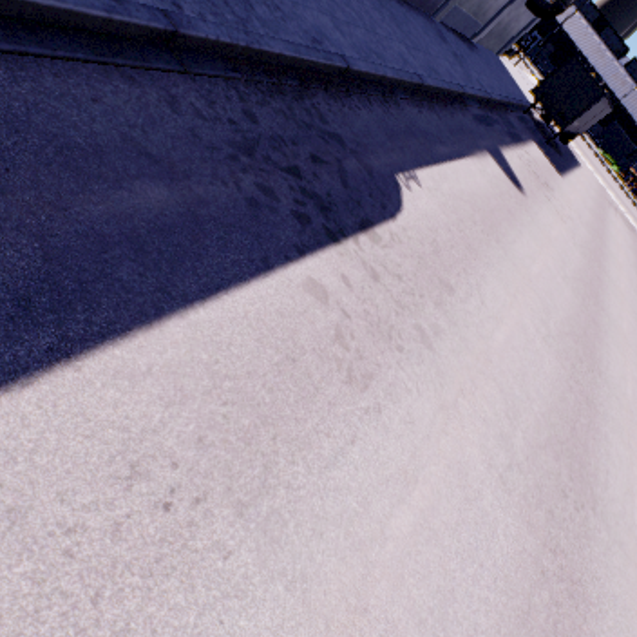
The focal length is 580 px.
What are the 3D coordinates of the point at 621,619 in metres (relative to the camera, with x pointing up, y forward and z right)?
(-3.70, 7.01, 3.76)

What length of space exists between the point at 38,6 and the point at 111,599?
4.98m

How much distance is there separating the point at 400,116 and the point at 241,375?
9.68m

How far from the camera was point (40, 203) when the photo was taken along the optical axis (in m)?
4.44

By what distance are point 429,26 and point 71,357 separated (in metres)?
22.9

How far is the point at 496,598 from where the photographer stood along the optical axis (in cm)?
556

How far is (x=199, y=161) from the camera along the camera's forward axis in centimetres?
617

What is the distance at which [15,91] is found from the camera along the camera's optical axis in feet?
16.1

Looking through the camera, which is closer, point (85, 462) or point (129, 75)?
point (85, 462)

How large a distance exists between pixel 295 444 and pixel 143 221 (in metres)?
2.28

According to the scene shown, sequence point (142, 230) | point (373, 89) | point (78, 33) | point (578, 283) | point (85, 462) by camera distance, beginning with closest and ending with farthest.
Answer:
1. point (85, 462)
2. point (142, 230)
3. point (78, 33)
4. point (373, 89)
5. point (578, 283)

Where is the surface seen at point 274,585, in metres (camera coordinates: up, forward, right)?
(-1.76, 4.01, -0.27)

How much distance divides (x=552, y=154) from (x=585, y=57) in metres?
51.8

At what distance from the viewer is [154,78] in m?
6.46

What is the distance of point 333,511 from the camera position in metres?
4.74

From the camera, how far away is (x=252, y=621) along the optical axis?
3.77 m

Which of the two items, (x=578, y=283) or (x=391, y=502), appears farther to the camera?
(x=578, y=283)

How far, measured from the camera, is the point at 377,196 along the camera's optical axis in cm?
910

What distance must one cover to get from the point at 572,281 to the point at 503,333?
763 cm

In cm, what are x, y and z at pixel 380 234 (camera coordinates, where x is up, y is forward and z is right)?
(125, 838, 94)

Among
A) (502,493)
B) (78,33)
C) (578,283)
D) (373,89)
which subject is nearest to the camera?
(78,33)

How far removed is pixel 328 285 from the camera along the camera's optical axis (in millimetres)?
6587

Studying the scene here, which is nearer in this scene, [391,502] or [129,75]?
[391,502]
